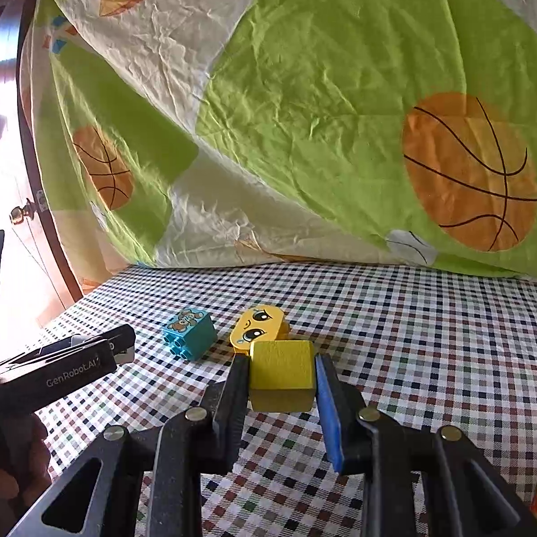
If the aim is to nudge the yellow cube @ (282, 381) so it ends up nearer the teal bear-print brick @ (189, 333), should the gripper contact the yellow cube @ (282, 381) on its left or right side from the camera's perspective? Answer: Right.
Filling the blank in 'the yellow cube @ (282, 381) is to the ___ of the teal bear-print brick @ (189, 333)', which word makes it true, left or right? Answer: Right.
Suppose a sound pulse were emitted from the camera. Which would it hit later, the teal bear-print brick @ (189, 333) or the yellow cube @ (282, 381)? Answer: The teal bear-print brick.
